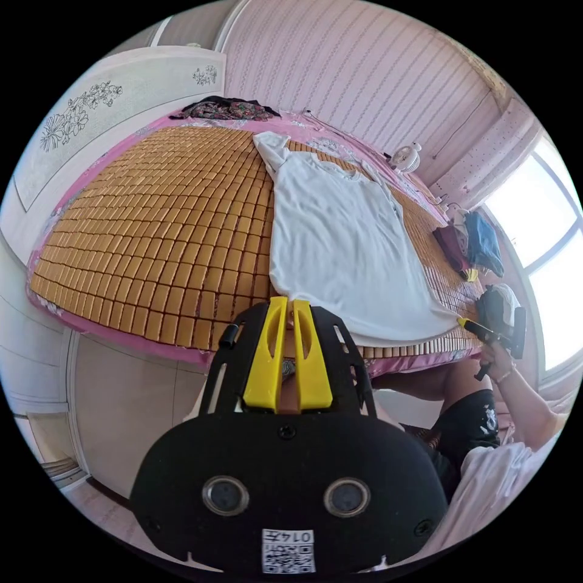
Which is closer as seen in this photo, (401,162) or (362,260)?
(362,260)

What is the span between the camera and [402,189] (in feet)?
3.531

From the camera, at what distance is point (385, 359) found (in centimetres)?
39.9

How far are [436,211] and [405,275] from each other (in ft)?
5.178

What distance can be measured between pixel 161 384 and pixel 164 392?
44 millimetres

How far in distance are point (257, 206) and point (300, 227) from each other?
138mm

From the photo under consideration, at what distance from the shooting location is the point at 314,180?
0.599 m

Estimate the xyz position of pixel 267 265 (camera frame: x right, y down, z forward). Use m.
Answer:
(-0.057, -0.073, 0.380)

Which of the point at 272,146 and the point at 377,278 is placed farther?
the point at 272,146

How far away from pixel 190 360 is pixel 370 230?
693mm

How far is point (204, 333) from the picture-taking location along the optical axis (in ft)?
0.936

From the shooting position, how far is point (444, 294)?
0.634 meters

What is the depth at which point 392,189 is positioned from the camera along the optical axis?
95.7 centimetres

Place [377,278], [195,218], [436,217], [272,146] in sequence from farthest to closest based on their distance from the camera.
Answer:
1. [436,217]
2. [272,146]
3. [377,278]
4. [195,218]

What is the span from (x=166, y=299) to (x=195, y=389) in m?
0.779

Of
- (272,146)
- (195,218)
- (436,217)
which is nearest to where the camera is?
(195,218)

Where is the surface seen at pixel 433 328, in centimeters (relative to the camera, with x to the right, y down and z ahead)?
(51.4, 11.2, 49.0)

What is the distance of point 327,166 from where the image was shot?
692 mm

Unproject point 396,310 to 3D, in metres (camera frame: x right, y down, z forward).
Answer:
(0.318, 0.038, 0.465)

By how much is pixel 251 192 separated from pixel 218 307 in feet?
1.242

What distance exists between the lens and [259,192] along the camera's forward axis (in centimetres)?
47.6

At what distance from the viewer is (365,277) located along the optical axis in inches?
18.47

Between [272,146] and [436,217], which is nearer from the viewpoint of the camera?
[272,146]
